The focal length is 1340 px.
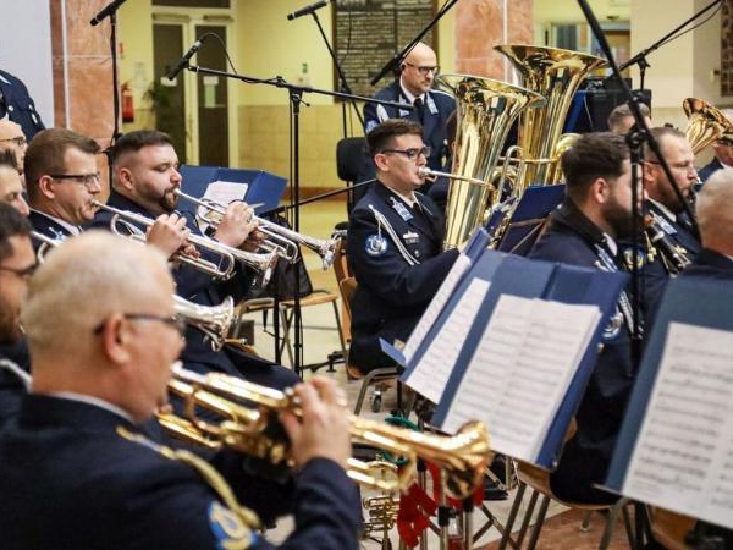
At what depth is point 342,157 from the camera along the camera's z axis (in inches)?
309

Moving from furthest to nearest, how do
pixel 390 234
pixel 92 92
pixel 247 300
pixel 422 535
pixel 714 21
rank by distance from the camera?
pixel 714 21, pixel 92 92, pixel 247 300, pixel 390 234, pixel 422 535

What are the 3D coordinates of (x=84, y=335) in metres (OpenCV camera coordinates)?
(-0.44, 0.09, 2.11)

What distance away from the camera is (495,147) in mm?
5578

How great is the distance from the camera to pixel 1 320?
2.67 meters

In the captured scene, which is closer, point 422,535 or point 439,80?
point 422,535

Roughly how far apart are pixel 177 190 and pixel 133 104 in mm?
10197

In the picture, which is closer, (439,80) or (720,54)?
(439,80)

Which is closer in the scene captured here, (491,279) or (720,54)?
(491,279)

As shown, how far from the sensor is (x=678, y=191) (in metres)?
3.44

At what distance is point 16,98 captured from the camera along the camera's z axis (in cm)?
662

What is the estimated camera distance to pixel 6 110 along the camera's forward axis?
21.3 ft

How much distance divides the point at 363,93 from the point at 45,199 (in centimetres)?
1118

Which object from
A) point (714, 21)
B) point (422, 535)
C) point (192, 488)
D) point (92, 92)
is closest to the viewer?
point (192, 488)

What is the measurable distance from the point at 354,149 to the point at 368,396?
157 cm

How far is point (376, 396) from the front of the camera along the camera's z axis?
21.9 ft

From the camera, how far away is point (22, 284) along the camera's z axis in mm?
2658

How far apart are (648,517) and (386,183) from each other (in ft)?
8.15

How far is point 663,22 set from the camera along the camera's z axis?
12854 millimetres

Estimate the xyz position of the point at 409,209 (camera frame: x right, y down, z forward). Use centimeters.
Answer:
(18, -27, 554)

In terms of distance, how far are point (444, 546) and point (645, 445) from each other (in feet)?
3.75

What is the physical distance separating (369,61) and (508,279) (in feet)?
41.5

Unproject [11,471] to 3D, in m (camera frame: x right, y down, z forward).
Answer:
(-0.56, 0.31, 2.13)
